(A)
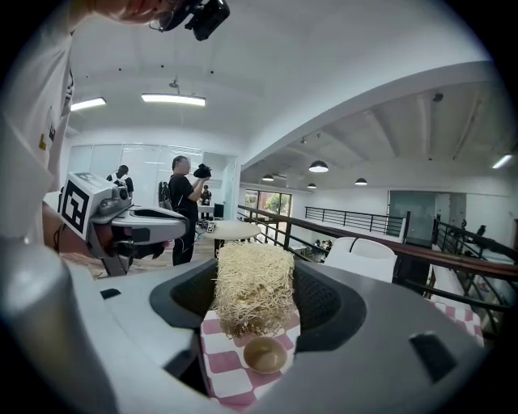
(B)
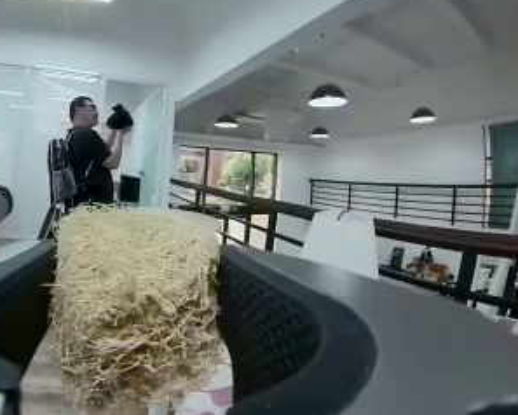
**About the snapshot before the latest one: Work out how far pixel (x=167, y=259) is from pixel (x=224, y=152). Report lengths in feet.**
The real-world distance between pixel (x=167, y=259) and pixel (x=224, y=152) is approximately 9.7 feet.

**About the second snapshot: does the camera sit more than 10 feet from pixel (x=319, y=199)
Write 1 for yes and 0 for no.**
1

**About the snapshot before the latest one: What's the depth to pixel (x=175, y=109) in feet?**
Measured from the camera, pixel (x=175, y=109) is 7.8 feet away.

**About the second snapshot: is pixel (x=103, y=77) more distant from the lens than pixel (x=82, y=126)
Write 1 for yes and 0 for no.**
1

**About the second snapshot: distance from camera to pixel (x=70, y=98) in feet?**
The scene depth at pixel (x=70, y=98) is 8.9 feet.

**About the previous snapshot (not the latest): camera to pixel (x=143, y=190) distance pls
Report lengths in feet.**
The distance from the camera to pixel (x=143, y=190) comes out to 8.1 feet.

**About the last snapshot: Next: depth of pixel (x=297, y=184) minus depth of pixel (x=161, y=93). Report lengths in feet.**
The camera's distance to pixel (x=297, y=184) is greater than its distance to pixel (x=161, y=93) by 18.9 feet.

